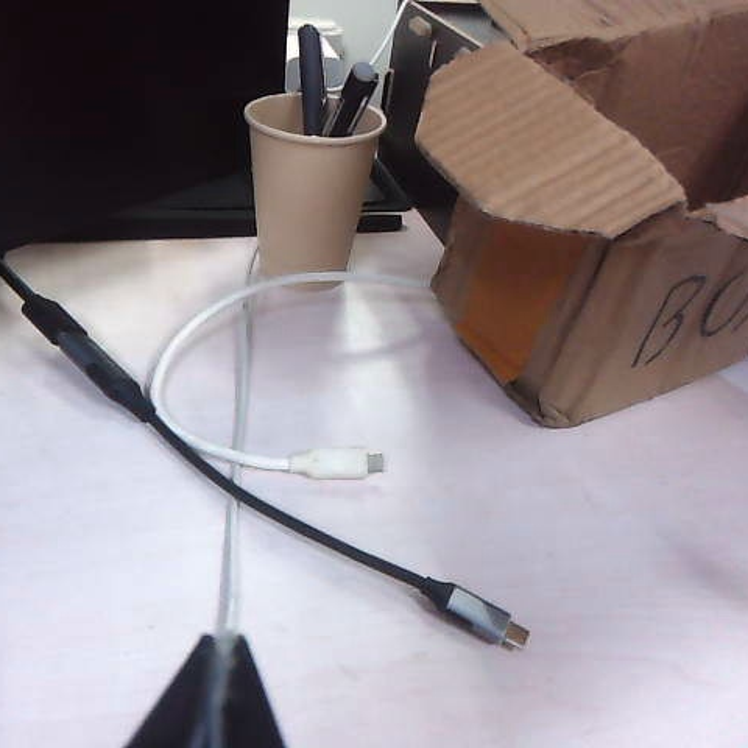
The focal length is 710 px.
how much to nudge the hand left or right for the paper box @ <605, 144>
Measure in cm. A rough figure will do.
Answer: right by 11 centimeters
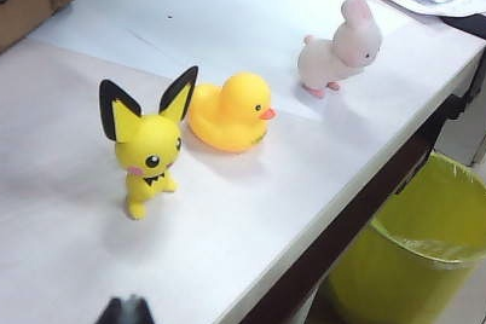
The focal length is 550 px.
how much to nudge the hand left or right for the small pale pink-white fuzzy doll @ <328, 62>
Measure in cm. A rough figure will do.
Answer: right by 10 centimeters
